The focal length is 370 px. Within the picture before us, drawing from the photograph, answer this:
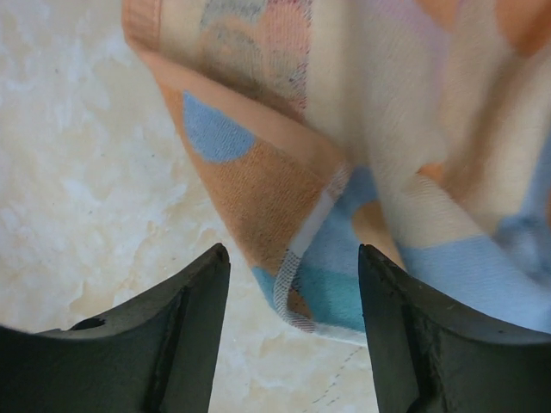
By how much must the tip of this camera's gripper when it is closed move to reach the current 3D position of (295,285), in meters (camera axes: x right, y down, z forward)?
(0.002, 0.014, 0.010)

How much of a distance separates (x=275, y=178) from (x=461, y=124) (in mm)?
77

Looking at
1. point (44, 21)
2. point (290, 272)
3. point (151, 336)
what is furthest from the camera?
point (44, 21)

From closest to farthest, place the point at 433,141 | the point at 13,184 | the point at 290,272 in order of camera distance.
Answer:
the point at 433,141 < the point at 290,272 < the point at 13,184

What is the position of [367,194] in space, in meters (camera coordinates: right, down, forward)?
(0.037, -0.005, 0.150)

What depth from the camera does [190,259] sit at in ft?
0.692

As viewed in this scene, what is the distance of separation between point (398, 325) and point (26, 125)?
9.33 inches

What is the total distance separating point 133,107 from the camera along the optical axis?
198 mm

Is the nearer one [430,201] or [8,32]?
[430,201]

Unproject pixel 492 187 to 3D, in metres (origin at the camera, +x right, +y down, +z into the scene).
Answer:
(0.082, -0.007, 0.135)

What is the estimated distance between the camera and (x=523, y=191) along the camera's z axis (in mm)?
135

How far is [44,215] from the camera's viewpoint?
0.240 m

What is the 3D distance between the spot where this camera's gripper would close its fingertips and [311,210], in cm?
2.0

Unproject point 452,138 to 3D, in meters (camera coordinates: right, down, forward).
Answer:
(0.070, -0.027, 0.144)

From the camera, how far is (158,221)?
212 mm

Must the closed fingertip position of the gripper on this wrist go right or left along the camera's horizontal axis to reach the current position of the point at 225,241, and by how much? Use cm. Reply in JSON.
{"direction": "left", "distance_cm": 3.3}

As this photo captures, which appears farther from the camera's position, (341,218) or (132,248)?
(132,248)

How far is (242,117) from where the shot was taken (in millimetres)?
148

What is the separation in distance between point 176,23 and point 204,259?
0.118m

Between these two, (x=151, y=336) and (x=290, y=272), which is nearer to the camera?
(x=151, y=336)

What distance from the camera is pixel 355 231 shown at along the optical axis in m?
0.155

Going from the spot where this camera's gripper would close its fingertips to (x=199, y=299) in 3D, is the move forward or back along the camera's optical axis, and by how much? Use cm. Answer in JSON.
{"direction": "back", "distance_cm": 4.8}

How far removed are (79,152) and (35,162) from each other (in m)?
0.036

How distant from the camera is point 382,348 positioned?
107mm

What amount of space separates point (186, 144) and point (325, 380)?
144 millimetres

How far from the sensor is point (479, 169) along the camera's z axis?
13.6 centimetres
